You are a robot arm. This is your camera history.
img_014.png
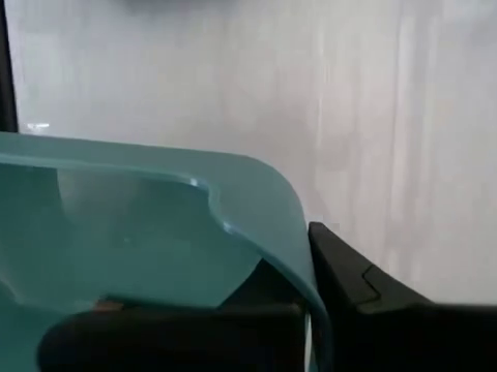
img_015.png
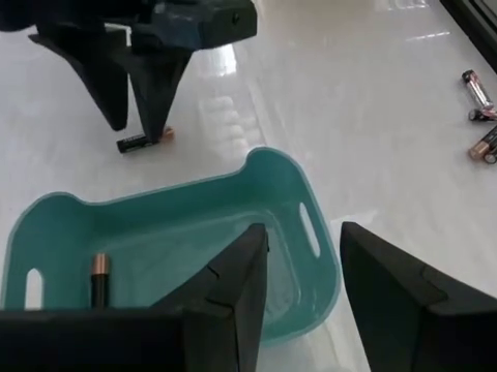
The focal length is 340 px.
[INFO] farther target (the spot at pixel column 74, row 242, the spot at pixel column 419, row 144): the spot at pixel column 419, row 144
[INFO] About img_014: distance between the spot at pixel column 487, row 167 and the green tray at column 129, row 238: 27.4 cm
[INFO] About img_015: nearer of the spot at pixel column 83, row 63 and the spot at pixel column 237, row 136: the spot at pixel column 83, row 63
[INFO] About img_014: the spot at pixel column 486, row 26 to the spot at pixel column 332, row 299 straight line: 27.7 cm
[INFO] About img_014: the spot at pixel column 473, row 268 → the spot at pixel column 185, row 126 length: 27.4 cm
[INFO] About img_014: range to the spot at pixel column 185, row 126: 28.1 cm
